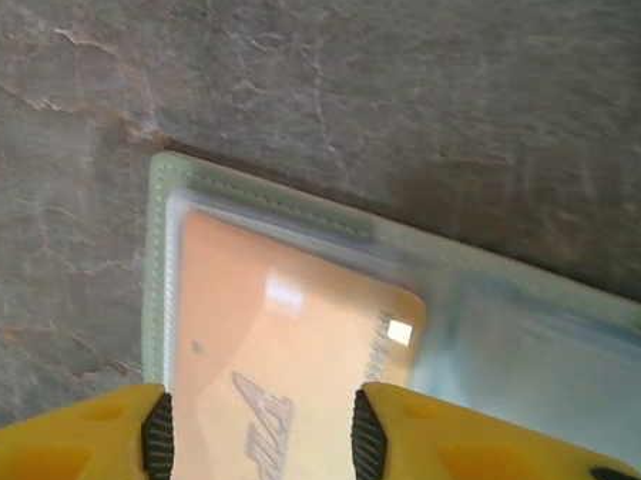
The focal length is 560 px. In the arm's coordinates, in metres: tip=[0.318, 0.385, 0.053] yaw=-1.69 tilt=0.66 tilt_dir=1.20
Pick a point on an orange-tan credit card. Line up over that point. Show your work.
Orange-tan credit card: at (268, 338)
Where the gripper would land: (327, 351)
Error right in the picture ≈ -0.014 m
Error up in the picture ≈ -0.002 m
Picture right, in the arm's axes = (cos(yaw), sin(yaw)) = (cos(-1.69), sin(-1.69)) = (-0.119, -0.993)
Picture up, in the arm's axes = (-sin(yaw), cos(yaw)) = (0.993, -0.119)
Move = error right × picture right + error up × picture up = -0.014 × (-0.119, -0.993) + (-0.002) × (0.993, -0.119) = (0.000, 0.014) m
New position = tip + move = (0.318, 0.385) + (0.000, 0.014) = (0.318, 0.399) m
Length of the move = √(0.000² + 0.014²) = 0.014 m
Lined up to begin with (within 0.02 m)? 0.014 < 0.02, so yes
